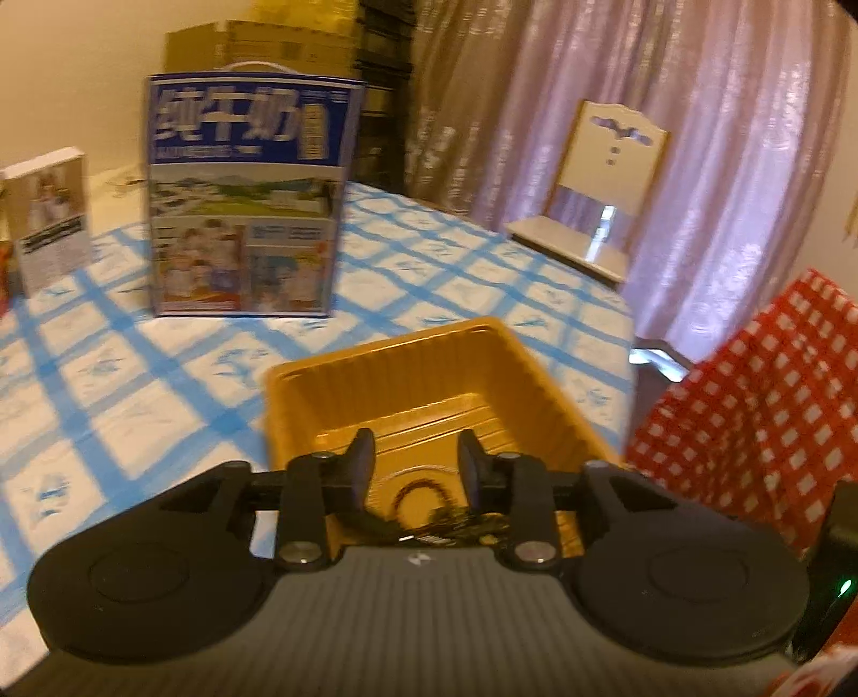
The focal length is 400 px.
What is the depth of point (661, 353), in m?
1.559
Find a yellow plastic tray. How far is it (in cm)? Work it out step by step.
Location: (418, 388)
Edges: (414, 333), (452, 493)
Apparent span = sqrt((452 - 414)^2 + (493 - 333)^2) = 164 px
Actual span ≈ 13.7 cm
Distance = focal length * actual span / apparent span = 400 * 13.7 / 164 = 33.4 cm
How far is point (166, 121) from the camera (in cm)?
29.4
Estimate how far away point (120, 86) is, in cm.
71.4
